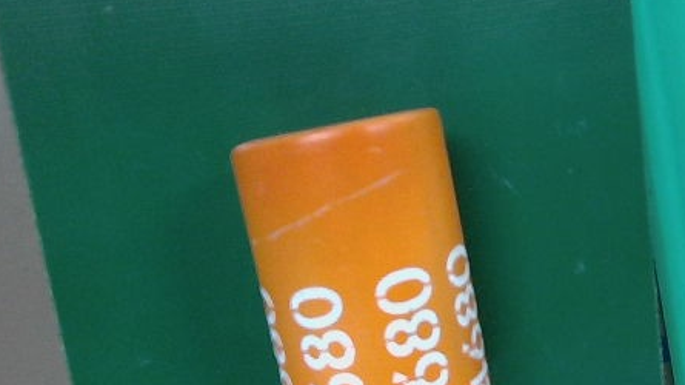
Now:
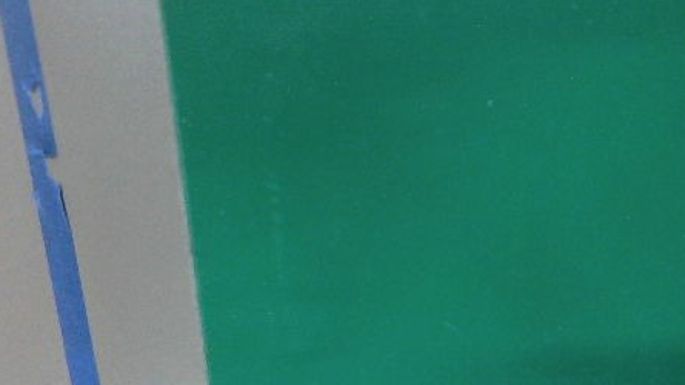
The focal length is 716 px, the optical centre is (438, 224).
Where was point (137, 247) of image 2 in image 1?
[8, 292]
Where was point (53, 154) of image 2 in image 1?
out of view
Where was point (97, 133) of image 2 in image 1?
out of view
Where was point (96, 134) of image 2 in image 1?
out of view
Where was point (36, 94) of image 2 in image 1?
out of view
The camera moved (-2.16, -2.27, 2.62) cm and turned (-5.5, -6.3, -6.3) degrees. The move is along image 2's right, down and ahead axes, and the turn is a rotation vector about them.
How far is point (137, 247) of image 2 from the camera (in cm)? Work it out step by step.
Same point in image 1: (8, 292)
Lens distortion: small
Corrected for the turn = (8, 292) rotated by (5.5, 6.3, 6.3) degrees = (108, 181)
Disparity in y = 181 - 247 = -66 px
Pixels from centre = 181 - 224 = -43 px
Depth = (focal length · move down - pixels from centre · move ahead) / disparity = (716 · (-2.27) - (-43) · 2.62) / (-66) = (-1625.32 - (-112.66)) / (-66) = -1512.66 / (-66) = 22.9 cm
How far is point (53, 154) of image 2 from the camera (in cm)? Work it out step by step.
Same point in image 1: out of view, so can't triangulate
Estimated depth ≈ 22.5 cm
